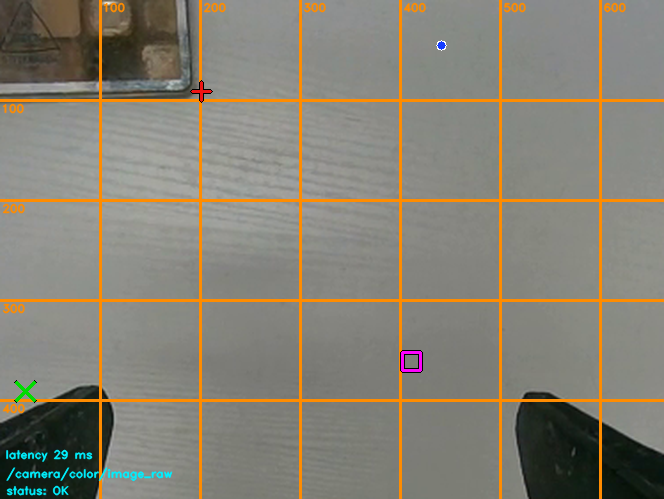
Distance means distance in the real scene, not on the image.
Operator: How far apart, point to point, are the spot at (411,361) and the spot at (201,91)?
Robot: Just about 149 millimetres.
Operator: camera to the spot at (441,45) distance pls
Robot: 314 millimetres, roughly.
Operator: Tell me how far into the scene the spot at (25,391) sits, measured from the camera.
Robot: The spot at (25,391) sits about 296 millimetres away.
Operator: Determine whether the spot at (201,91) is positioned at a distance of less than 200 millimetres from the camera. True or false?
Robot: false
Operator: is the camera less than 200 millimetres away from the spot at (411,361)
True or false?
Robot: false
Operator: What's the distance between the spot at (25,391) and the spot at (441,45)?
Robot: Approximately 235 millimetres.
